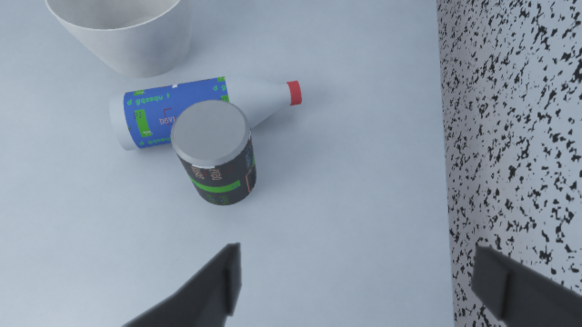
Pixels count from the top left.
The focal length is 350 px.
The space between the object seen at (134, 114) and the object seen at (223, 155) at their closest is 11 millimetres.
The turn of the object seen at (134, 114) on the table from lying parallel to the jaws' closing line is 14 deg.
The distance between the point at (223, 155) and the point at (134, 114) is 141 millimetres.
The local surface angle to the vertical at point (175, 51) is 15 deg.
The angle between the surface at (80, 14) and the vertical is 13 deg.
